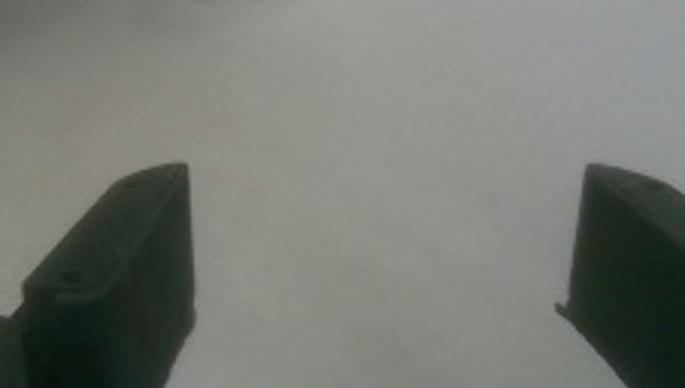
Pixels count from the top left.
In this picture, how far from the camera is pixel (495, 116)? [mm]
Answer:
approx. 222 millimetres
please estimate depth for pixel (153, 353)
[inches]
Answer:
approx. 3.2 inches
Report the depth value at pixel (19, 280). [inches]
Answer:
approx. 7.8 inches
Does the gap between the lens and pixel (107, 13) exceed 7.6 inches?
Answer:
yes
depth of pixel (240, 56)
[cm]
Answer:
approx. 25.4 centimetres
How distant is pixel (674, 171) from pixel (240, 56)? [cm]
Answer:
approx. 15.7 centimetres
